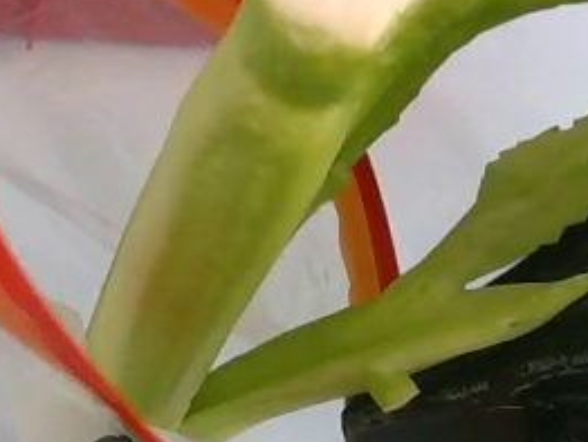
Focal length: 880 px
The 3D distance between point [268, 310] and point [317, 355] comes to 25.3 centimetres.
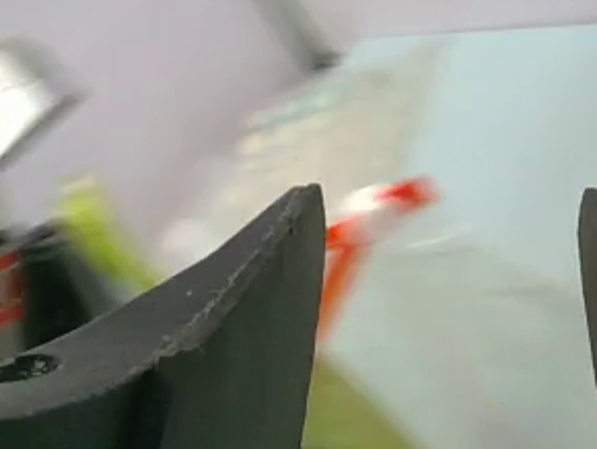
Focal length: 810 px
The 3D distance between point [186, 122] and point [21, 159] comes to 18.2 centimetres.
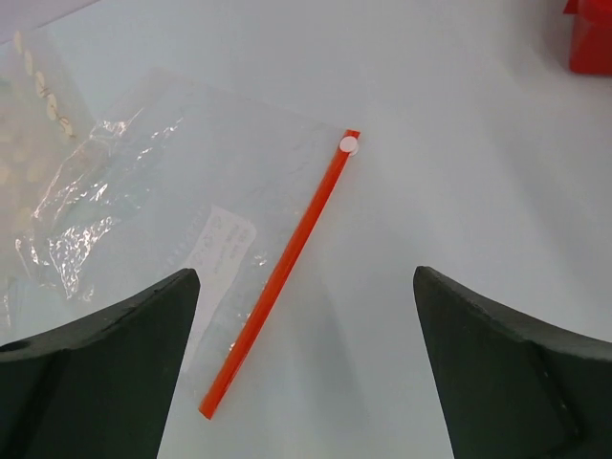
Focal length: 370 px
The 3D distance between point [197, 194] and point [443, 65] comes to 25.7 centimetres.
